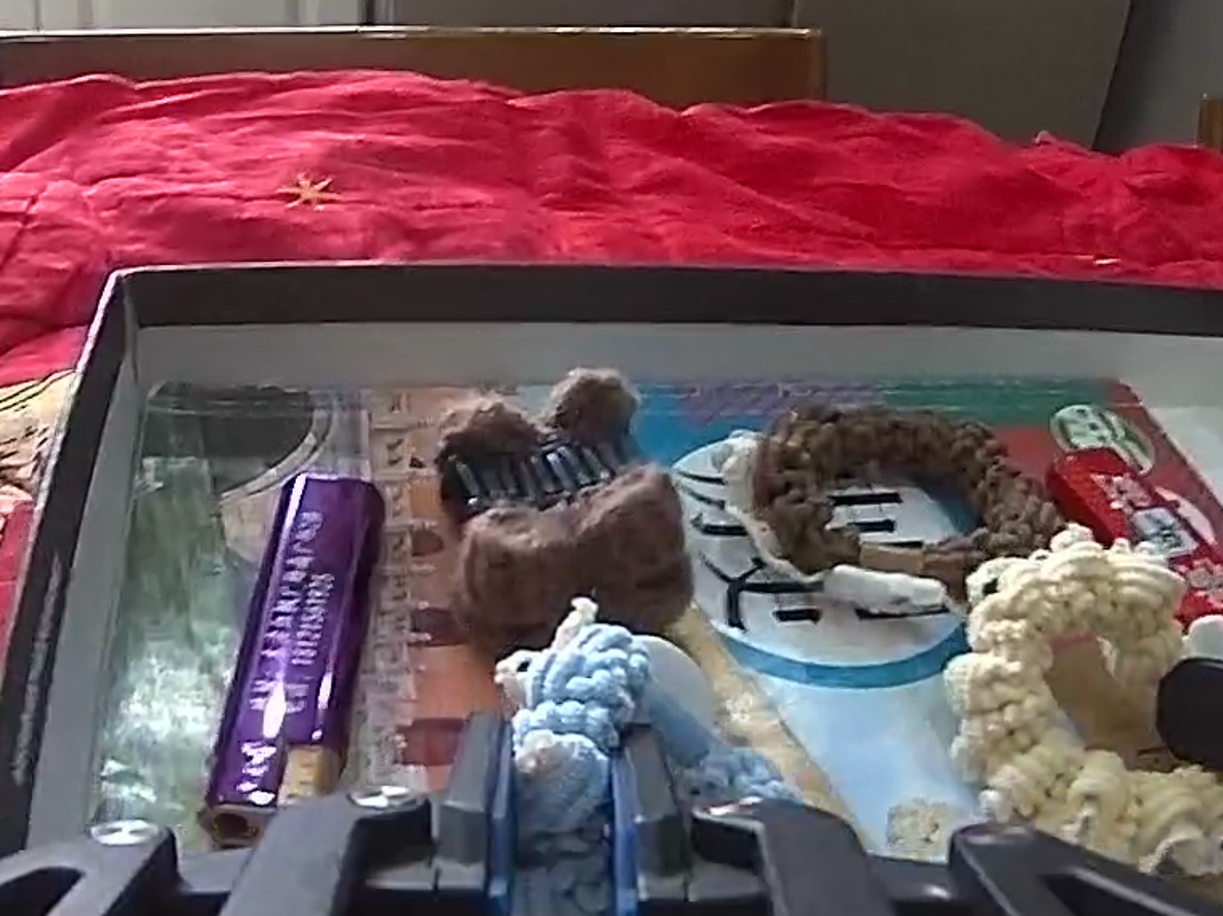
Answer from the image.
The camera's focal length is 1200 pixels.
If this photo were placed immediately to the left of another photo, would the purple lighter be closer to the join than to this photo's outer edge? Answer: no
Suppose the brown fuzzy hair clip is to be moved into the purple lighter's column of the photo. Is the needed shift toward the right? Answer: no
